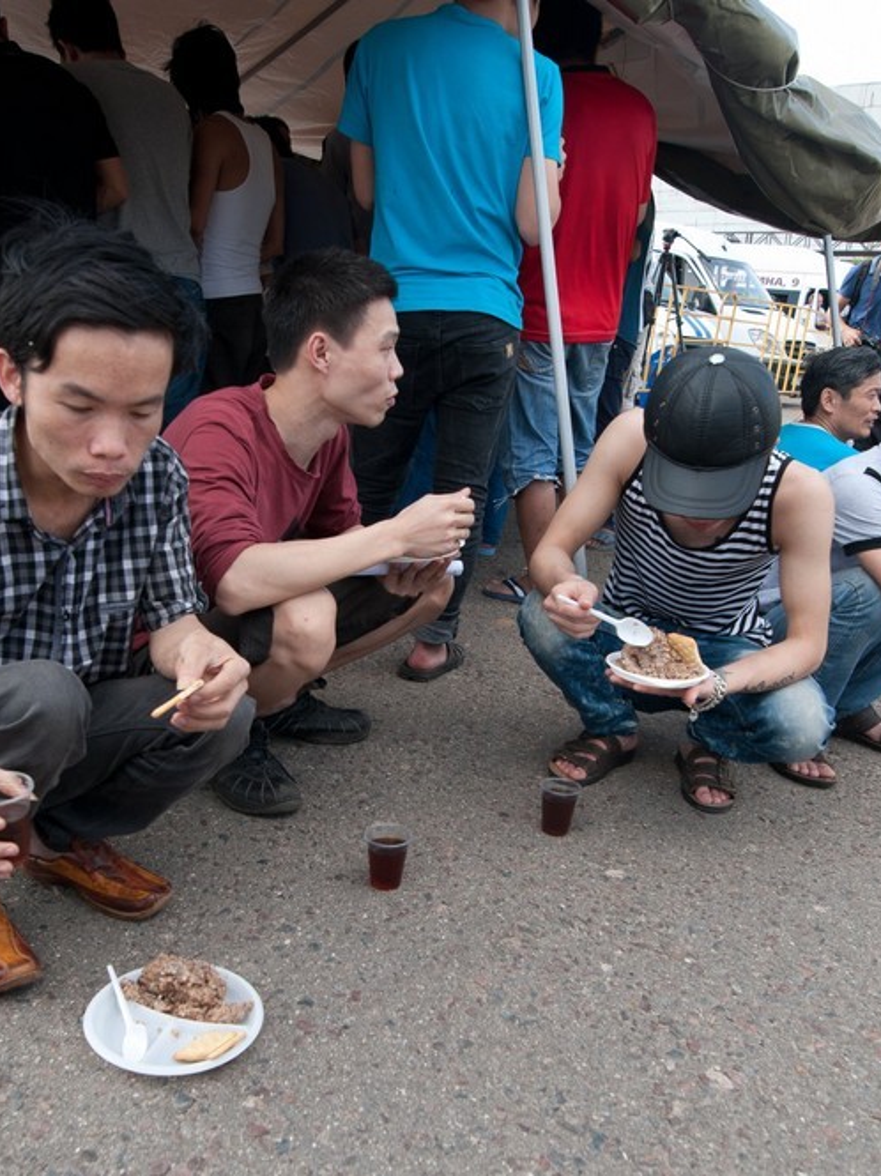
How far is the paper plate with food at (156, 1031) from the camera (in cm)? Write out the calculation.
Opposite edges: (81, 1025), (265, 1019)
Physical size across the view ~ 33.7 cm
Size in the image = sqrt((265 - 81)**2 + (1025 - 1019)**2) = 184 px
Focal length ~ 970 px
Depth = focal length * physical size / size in the image = 970 * 33.7 / 184 = 177.7 cm
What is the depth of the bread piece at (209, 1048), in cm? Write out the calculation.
Opposite edges: (173, 1055), (244, 1037)
Physical size across the view ~ 13.1 cm
Size in the image = sqrt((244 - 173)**2 + (1055 - 1037)**2) = 73 px
Depth = focal length * physical size / size in the image = 970 * 13.1 / 73 = 174.1 cm
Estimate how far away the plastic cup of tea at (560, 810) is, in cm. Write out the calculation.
Opposite edges: (563, 778), (551, 836)
Physical size across the view ~ 16.1 cm
Size in the image = sqrt((563 - 551)**2 + (836 - 778)**2) = 59 px
Depth = focal length * physical size / size in the image = 970 * 16.1 / 59 = 264.7 cm
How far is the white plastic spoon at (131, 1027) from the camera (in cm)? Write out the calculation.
Opposite edges: (113, 966), (130, 1063)
Physical size across the view ~ 17.5 cm
Size in the image = sqrt((130 - 113)**2 + (1063 - 966)**2) = 98 px
Depth = focal length * physical size / size in the image = 970 * 17.5 / 98 = 173.2 cm
